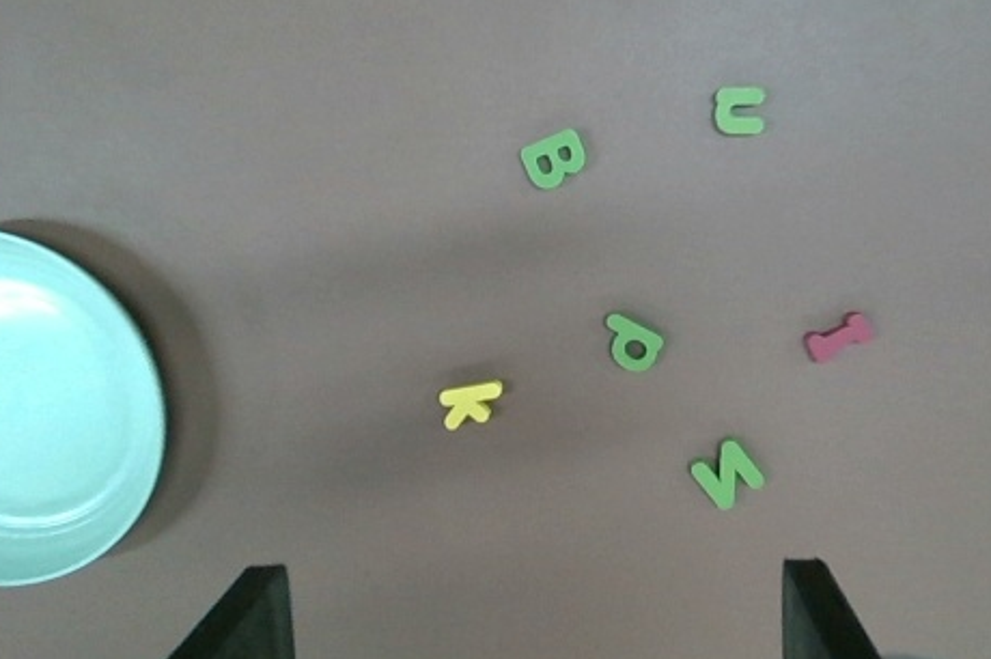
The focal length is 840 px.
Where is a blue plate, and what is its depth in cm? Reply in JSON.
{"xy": [31, 386], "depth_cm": 45.6}
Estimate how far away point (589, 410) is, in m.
0.452
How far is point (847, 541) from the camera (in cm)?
45.9
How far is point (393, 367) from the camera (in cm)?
45.2
